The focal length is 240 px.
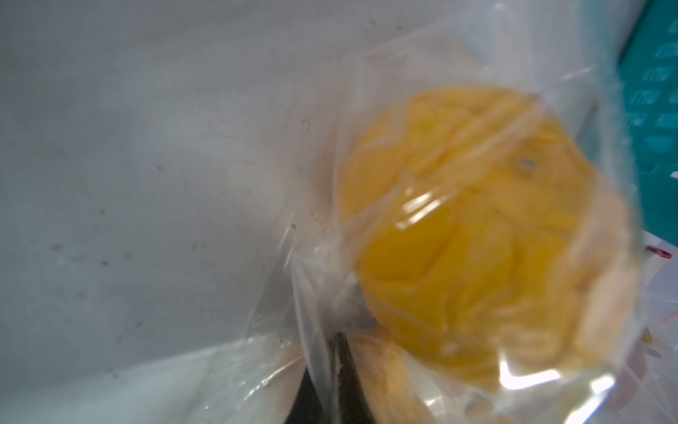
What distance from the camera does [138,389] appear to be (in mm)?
77

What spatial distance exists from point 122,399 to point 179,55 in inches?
3.84

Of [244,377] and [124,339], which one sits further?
[244,377]

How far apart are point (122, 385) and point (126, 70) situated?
8.5 centimetres

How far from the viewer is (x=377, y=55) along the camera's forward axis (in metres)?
0.069

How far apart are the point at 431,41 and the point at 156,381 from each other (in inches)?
5.37

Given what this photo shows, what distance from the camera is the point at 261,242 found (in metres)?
0.077

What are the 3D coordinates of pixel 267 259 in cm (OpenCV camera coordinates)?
(-2.3, 1.6, 8.1)

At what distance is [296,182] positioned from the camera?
0.241 feet

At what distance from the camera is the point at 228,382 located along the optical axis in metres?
0.093

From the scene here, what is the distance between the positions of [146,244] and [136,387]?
5.0 cm

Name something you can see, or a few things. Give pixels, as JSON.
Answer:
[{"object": "yellow-orange fruit", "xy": [477, 239]}]

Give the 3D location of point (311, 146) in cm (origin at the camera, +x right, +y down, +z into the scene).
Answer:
(-0.7, -1.7, 7.1)

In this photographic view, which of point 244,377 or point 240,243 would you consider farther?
point 244,377

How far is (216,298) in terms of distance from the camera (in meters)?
0.078

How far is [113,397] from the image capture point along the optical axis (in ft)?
0.242

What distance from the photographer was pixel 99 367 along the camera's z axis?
6.8 centimetres
